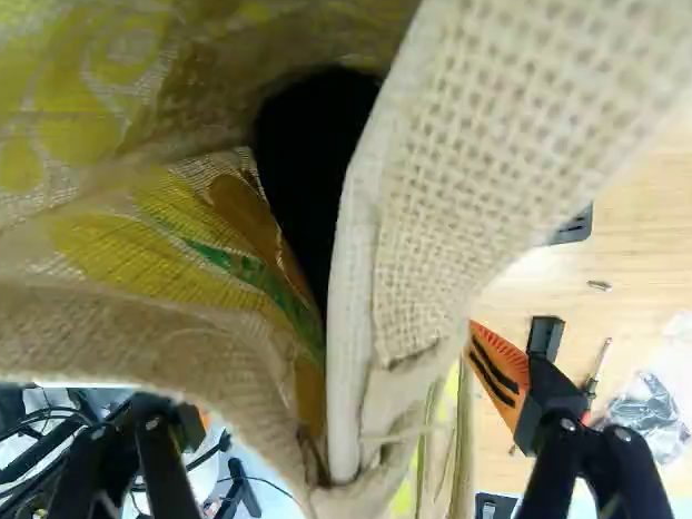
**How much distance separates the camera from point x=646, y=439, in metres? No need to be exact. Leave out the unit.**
0.31

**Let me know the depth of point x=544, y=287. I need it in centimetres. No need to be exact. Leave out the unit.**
31

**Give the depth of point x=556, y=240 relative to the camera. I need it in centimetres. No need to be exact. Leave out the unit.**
29

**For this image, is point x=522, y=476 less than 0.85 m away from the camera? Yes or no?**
yes

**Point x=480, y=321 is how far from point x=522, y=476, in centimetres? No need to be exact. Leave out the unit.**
29

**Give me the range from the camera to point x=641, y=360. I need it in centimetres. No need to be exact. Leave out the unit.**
31

